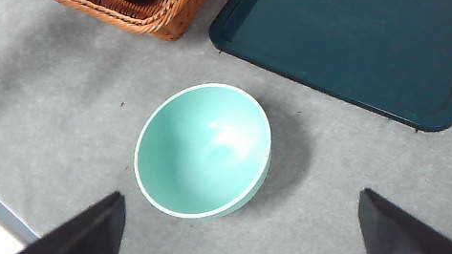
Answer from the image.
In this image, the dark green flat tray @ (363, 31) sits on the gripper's right.
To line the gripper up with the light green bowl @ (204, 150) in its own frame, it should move 37 millimetres left and 123 millimetres down.
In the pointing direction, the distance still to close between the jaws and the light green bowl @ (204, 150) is 267 millimetres.
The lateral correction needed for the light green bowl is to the left.
